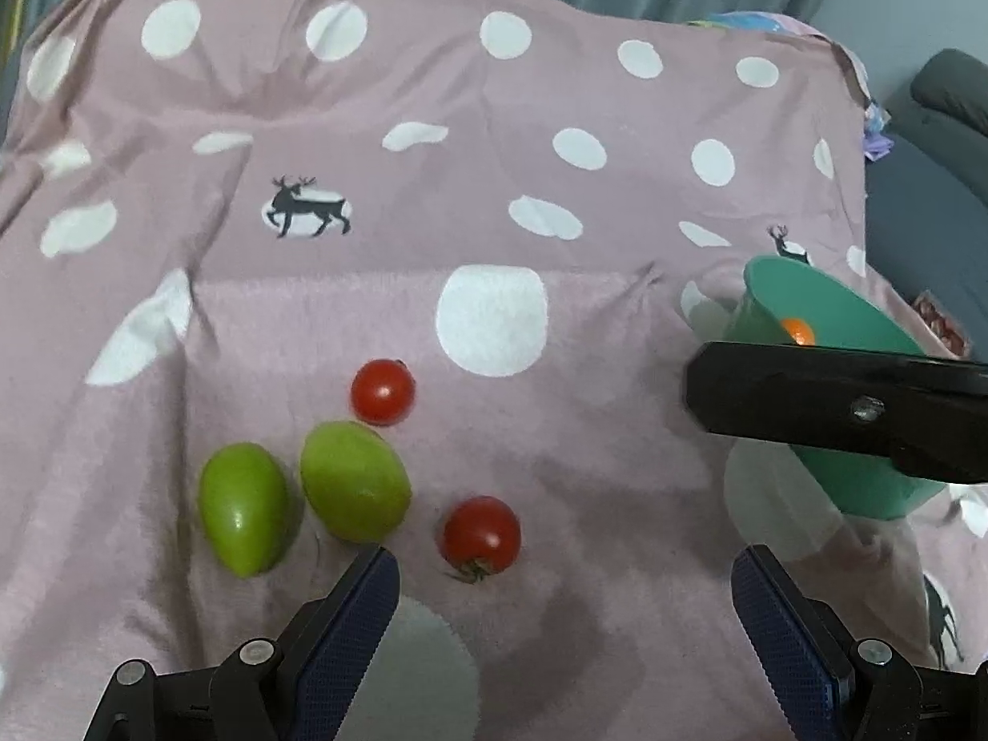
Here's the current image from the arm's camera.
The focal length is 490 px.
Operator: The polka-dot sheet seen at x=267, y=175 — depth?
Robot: About 31.3 centimetres
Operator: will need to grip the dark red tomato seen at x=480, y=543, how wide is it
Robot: About 2.9 centimetres
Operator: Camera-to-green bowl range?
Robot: About 22.8 centimetres
